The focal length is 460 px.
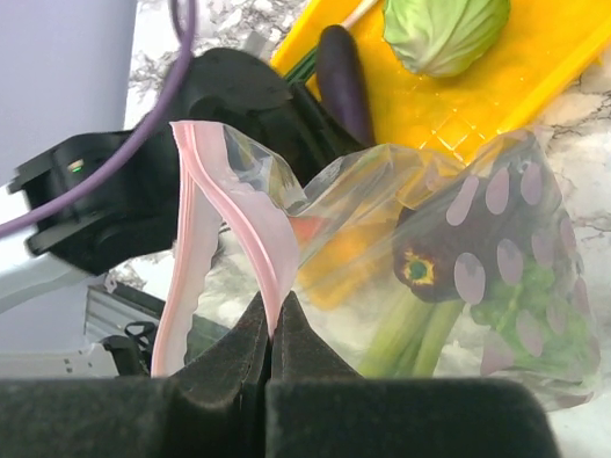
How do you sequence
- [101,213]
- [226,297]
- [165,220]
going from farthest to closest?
[226,297] → [165,220] → [101,213]

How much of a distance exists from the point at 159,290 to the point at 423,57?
52.2 cm

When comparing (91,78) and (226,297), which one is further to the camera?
(91,78)

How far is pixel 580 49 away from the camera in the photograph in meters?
0.32

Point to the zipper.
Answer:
[244, 220]

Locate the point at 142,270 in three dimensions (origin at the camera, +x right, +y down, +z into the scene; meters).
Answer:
(-0.268, 0.069, 0.739)

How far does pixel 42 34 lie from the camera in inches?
27.85

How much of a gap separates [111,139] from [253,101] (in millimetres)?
100

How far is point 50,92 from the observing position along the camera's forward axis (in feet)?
2.39

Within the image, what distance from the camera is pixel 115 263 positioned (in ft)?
0.98

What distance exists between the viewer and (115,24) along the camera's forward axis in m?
0.80

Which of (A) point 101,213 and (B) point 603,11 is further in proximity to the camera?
(B) point 603,11

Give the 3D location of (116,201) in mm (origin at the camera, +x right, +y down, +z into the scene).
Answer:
(-113, -17, 269)

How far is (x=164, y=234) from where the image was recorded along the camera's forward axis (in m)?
0.30

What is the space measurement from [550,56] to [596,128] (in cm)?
7.2

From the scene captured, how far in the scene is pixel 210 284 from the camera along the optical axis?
636 mm

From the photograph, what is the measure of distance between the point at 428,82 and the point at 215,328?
0.41 m

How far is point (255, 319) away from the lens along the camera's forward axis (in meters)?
0.11
